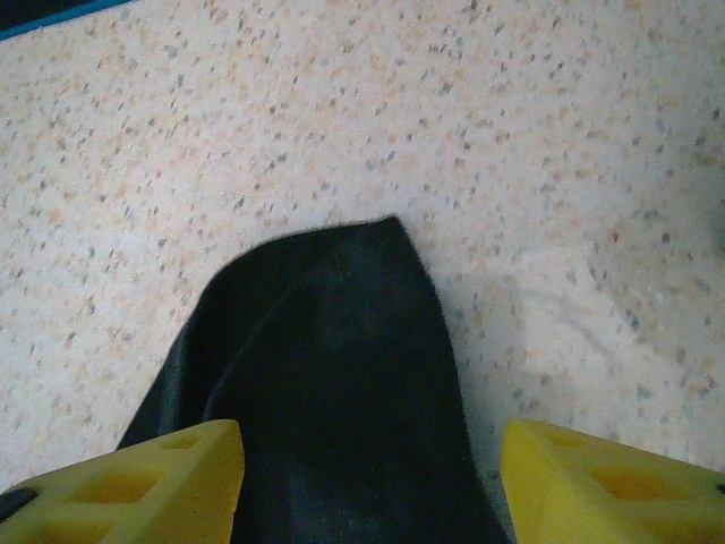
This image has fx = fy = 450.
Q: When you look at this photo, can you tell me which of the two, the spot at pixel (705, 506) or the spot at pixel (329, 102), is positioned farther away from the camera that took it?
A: the spot at pixel (329, 102)
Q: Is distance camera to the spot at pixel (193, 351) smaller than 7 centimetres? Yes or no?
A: no
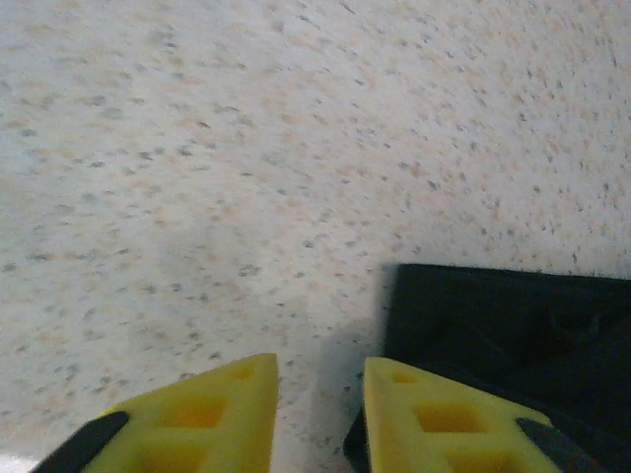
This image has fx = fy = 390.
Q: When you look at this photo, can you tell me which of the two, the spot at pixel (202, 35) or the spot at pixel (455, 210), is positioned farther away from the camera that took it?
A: the spot at pixel (455, 210)
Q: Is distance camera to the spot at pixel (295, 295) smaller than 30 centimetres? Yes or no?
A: yes
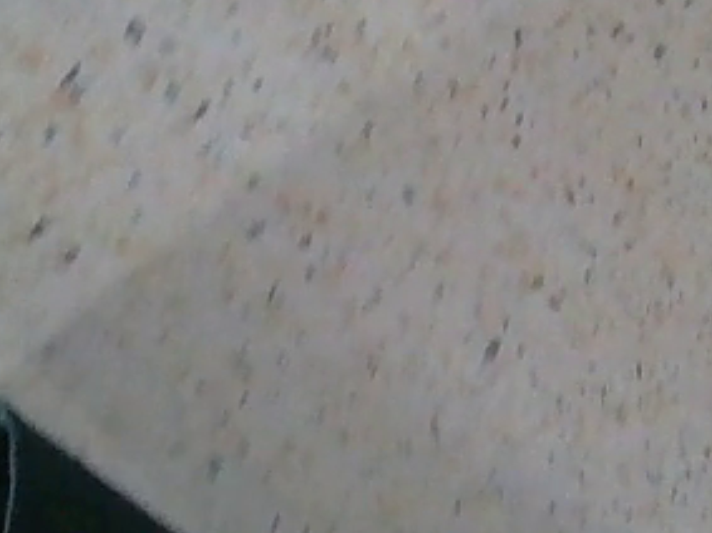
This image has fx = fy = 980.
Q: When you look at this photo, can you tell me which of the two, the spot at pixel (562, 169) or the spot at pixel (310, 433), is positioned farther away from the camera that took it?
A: the spot at pixel (562, 169)
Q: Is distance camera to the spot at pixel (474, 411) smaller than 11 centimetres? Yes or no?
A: no
